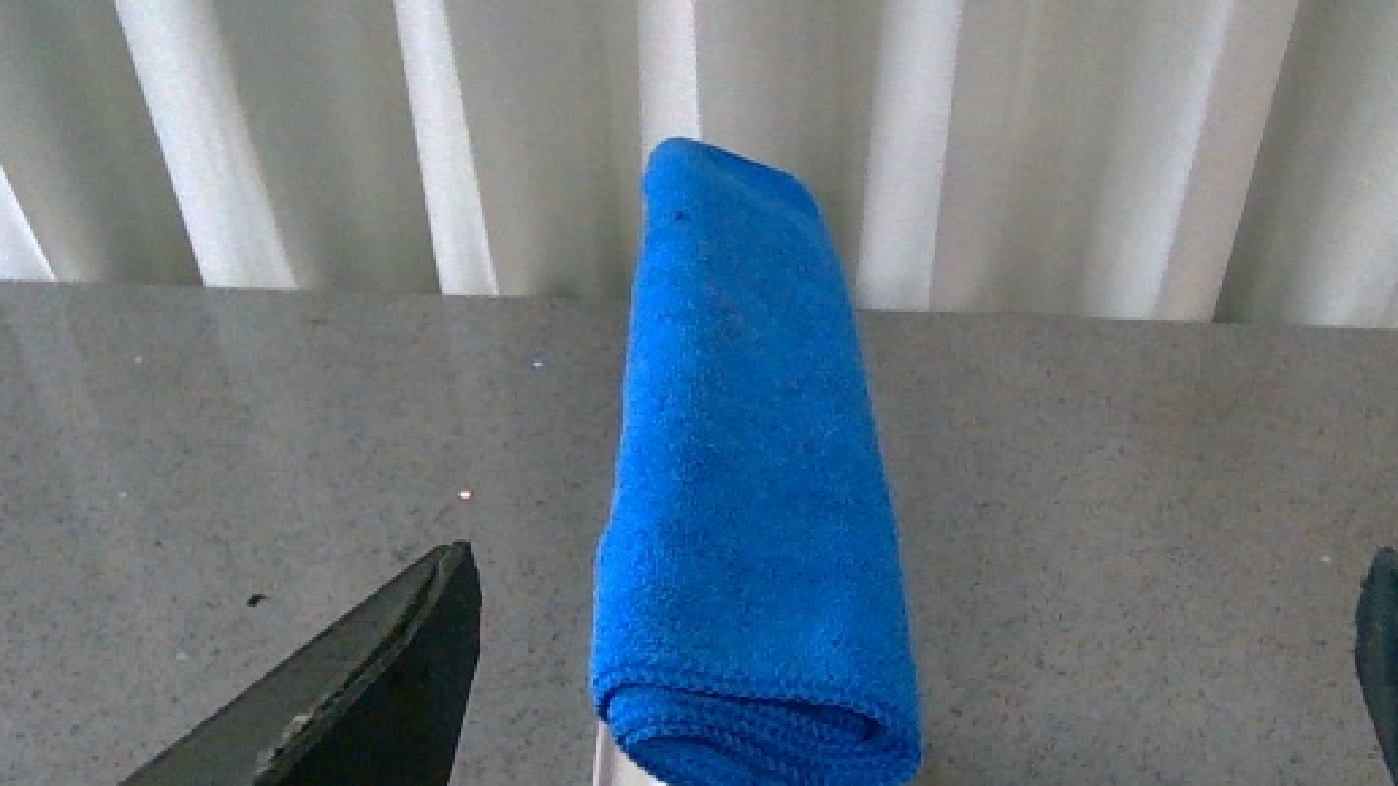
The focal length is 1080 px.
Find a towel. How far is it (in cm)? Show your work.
Pixel: (749, 481)
Edge pixels: (609, 504), (891, 508)
Apparent size = sqrt((891 - 609)**2 + (508 - 504)**2) = 282 px
Physical size ~ 9.5 cm
Depth = focal length * physical size / apparent size = 1080 * 9.5 / 282 = 36.4 cm
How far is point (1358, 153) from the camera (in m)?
0.689
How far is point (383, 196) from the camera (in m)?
0.731
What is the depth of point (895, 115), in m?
0.659
